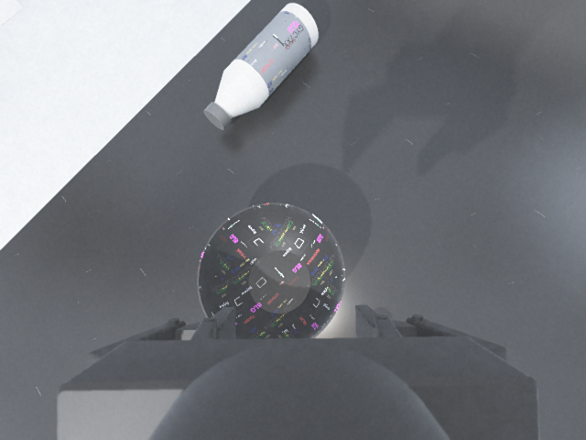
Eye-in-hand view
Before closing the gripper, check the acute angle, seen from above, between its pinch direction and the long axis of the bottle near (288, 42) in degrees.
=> 52
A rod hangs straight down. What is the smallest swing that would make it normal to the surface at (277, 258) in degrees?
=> 0
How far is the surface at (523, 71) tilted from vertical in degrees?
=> 90
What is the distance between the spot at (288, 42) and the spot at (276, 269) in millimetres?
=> 262
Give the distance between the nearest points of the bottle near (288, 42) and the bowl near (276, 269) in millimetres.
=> 126
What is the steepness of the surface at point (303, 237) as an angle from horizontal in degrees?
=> 51
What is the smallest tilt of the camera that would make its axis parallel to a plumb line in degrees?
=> 19
